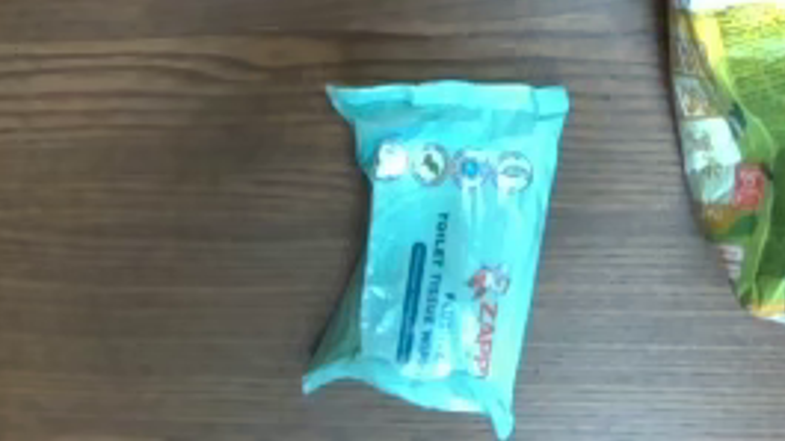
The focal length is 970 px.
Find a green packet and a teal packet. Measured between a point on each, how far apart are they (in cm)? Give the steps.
Green packet: pixel (765, 7), depth ≈ 29.2 cm
Teal packet: pixel (457, 140), depth ≈ 34.1 cm
Offset across the image ≈ 10.0 cm
Depth offset = 34.1 - 29.2 = 4.9 cm
Straight-line distance = √(offset across the image² + depth offset²) = √(10.0² + 4.9²) = 11.1 cm
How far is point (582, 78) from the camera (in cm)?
35.3
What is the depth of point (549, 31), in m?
0.351
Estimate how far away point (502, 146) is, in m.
0.341
